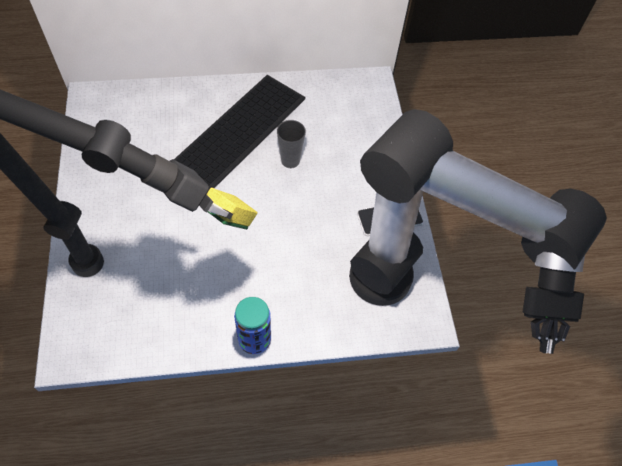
1. Tell me the distance between pixel (539, 227) and the sponge at (234, 207). Use m. No need to be exact. Digits only.
0.5
2. Quick one: pixel (232, 124) or the sponge at (234, 207), which is farther out from the camera?
pixel (232, 124)
3. is the keyboard at (239, 130) nearer to camera compared to the jar at (253, 325)
Return a boolean.
false
4. In the actual world, the cup at (291, 148) is how far from the keyboard at (239, 130), in m? No need to be exact. Digits only.
0.2
5. Give the depth of the cup at (291, 148) relative to the camera. Use m. No need to be exact. Digits only.
1.4
6. Estimate how far from the lens pixel (260, 122) is. Use m. No need to be exact. Digits only.
1.6
7. which one closer to camera, pixel (182, 85) or pixel (393, 408)?
pixel (182, 85)
